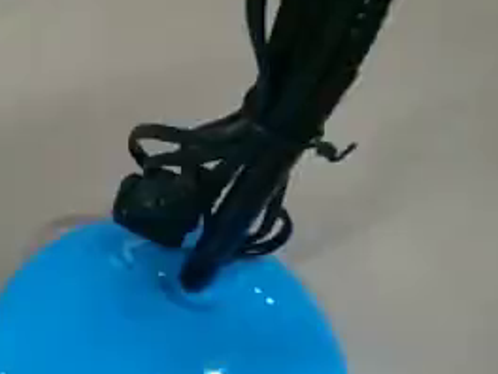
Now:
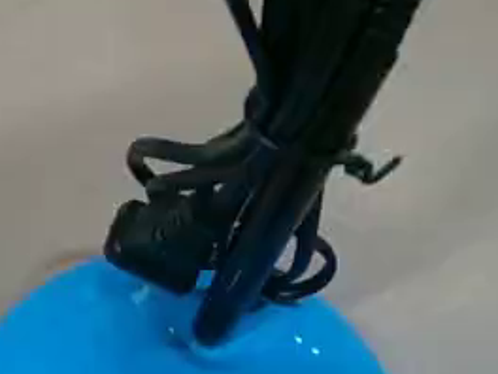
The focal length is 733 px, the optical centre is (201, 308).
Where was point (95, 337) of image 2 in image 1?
[95, 287]
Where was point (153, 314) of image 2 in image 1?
[145, 267]
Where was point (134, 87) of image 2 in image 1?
[112, 78]
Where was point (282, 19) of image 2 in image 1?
[283, 45]
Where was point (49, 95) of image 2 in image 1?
[40, 83]
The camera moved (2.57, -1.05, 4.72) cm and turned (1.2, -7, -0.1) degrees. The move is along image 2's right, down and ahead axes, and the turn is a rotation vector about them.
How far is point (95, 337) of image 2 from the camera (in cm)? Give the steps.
In image 1: (95, 287)
Lens distortion: small
Corrected for the turn = (95, 287) rotated by (-1.2, 7, 0.1) degrees = (185, 302)
Disparity in x = 185 - 95 = 90 px
Pixels from centre = 185 - 201 = -16 px
Depth = (focal length * move right - pixels from centre * move ahead) / disparity = (733 * 2.57 - (-16) * 4.72) / 90 = (1883.81 - (-75.52)) / 90 = 1959.33 / 90 = 21.8 cm
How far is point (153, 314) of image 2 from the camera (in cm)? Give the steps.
In image 1: (145, 267)
Lens distortion: small
Corrected for the turn = (145, 267) rotated by (-1.2, 7, 0.1) degrees = (235, 282)
Disparity in x = 235 - 153 = 82 px
Pixels from centre = 235 - 201 = 34 px
Depth = (focal length * move right - pixels from centre * move ahead) / disparity = (733 * 2.57 - 34 * 4.72) / 82 = (1883.81 - 160.48) / 82 = 1723.33 / 82 = 21.0 cm
